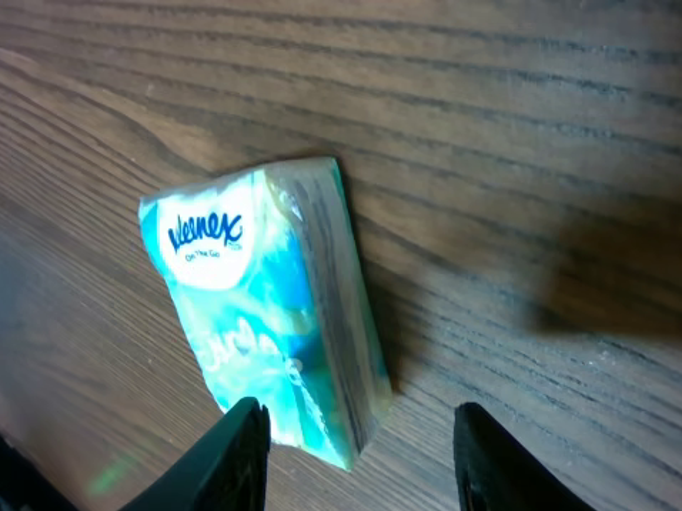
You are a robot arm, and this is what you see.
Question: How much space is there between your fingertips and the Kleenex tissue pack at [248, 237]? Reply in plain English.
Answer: The Kleenex tissue pack at [248, 237] is located 4.7 cm from the end effector's fingertips.

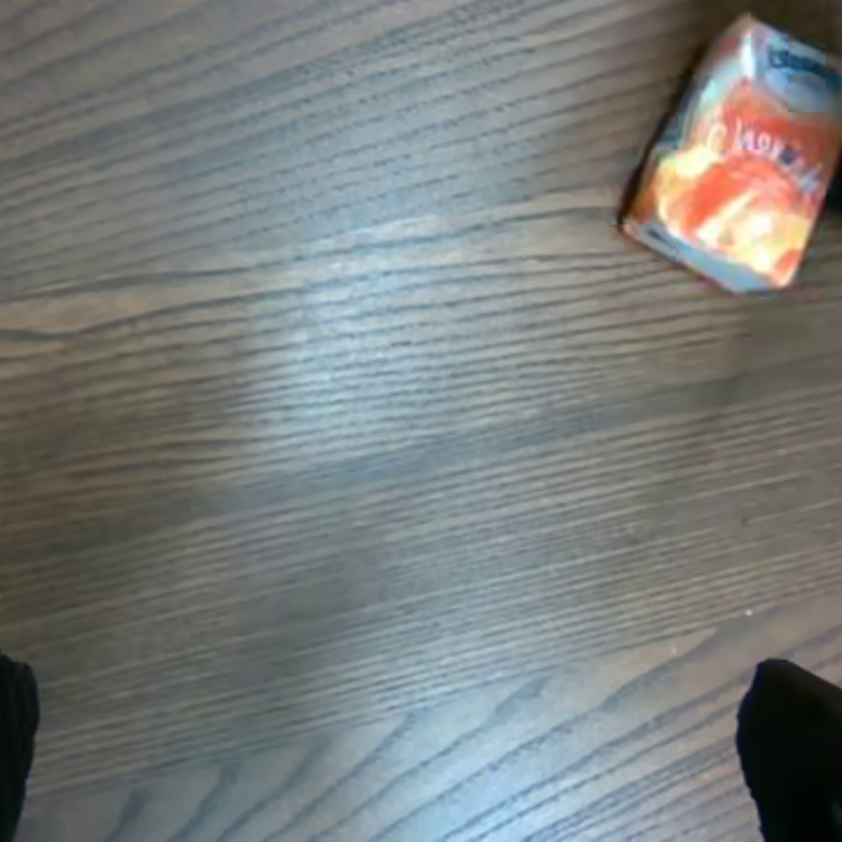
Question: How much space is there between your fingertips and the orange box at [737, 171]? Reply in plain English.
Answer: The orange box at [737, 171] is located 21.7 cm from the end effector's fingertips.

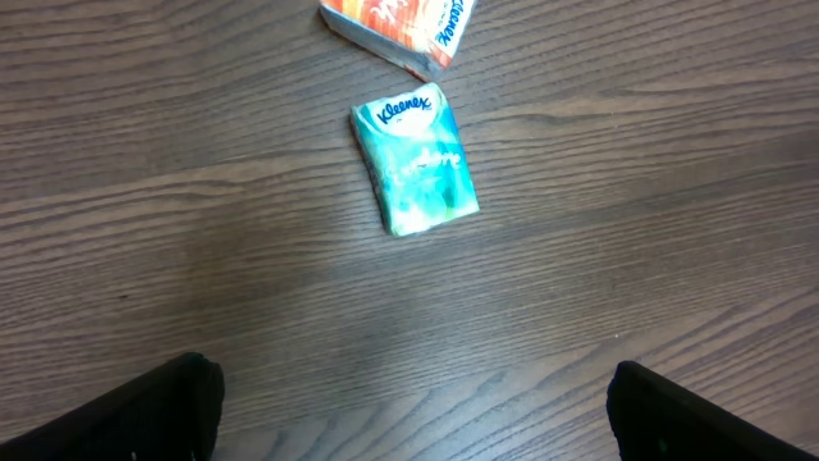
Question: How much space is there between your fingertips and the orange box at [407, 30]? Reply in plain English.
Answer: The orange box at [407, 30] is located 18.4 cm from the end effector's fingertips.

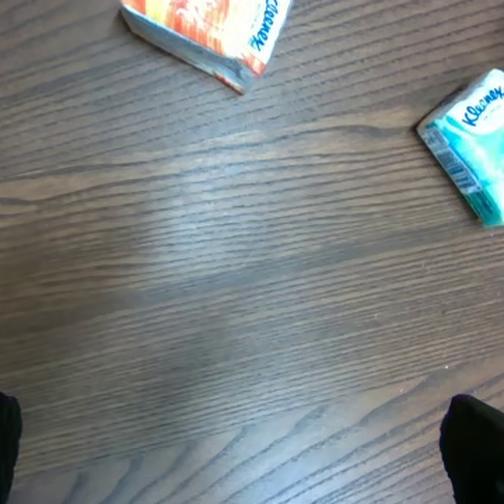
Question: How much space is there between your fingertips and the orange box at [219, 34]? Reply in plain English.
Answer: The orange box at [219, 34] is located 18.4 cm from the end effector's fingertips.

